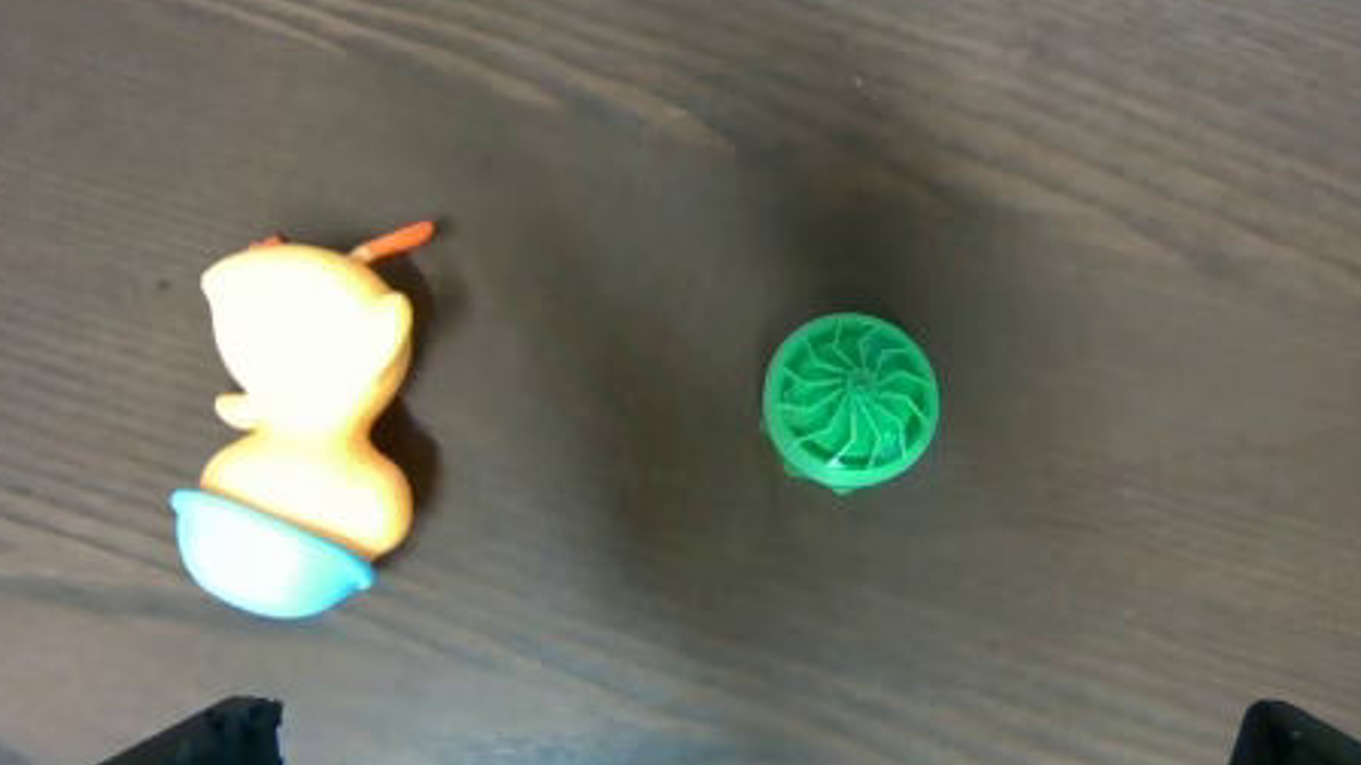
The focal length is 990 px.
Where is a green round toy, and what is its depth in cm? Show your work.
Pixel: (846, 384)
Endpoints: (773, 439), (928, 361)
Apparent size = sqrt((928 - 773)^2 + (439 - 361)^2) = 174 px
Physical size: about 5.1 cm
Depth = focal length * physical size / apparent size = 990 * 5.1 / 174 = 29.0 cm
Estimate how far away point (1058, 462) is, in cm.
31.5
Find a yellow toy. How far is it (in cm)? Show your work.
Pixel: (293, 514)
Endpoints: (283, 617), (310, 248)
Apparent size = sqrt((310 - 283)^2 + (617 - 248)^2) = 370 px
Physical size: about 10.0 cm
Depth = focal length * physical size / apparent size = 990 * 10.0 / 370 = 26.8 cm
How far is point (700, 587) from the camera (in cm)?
29.6
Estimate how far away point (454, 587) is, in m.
0.290
